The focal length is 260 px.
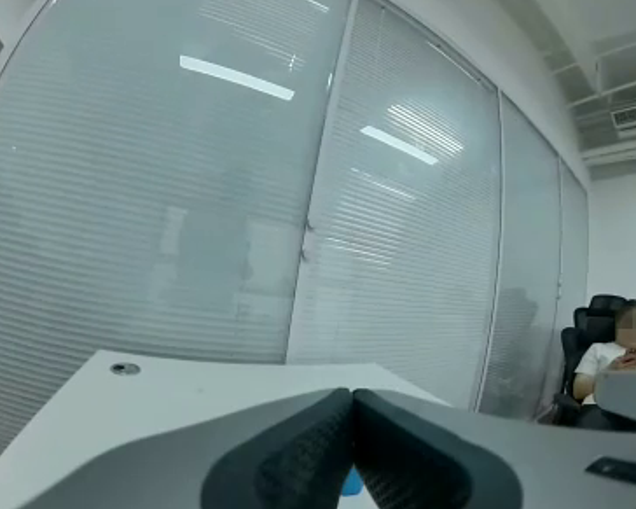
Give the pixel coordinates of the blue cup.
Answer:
(350, 481)

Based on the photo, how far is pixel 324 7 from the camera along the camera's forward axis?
791 mm

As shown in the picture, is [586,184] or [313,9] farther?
[586,184]

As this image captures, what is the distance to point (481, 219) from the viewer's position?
43.77 inches

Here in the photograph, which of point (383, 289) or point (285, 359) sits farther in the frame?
point (383, 289)

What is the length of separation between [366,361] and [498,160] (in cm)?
125.1

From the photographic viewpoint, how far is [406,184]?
924 millimetres

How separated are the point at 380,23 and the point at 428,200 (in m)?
0.801

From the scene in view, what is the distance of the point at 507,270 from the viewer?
1215 millimetres

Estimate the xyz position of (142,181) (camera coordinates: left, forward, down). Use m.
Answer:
(0.445, 0.600, -0.183)

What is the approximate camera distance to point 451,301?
40.23 inches

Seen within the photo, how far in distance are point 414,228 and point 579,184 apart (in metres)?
2.553

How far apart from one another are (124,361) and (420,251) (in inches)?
37.78

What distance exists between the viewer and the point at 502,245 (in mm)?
1170

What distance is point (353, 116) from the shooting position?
0.838 metres

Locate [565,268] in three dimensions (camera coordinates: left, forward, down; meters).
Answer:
(-2.024, 1.641, 0.118)

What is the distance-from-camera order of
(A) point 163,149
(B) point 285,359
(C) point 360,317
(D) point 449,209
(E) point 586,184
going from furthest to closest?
(E) point 586,184 → (D) point 449,209 → (C) point 360,317 → (B) point 285,359 → (A) point 163,149

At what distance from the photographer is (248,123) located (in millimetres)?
704
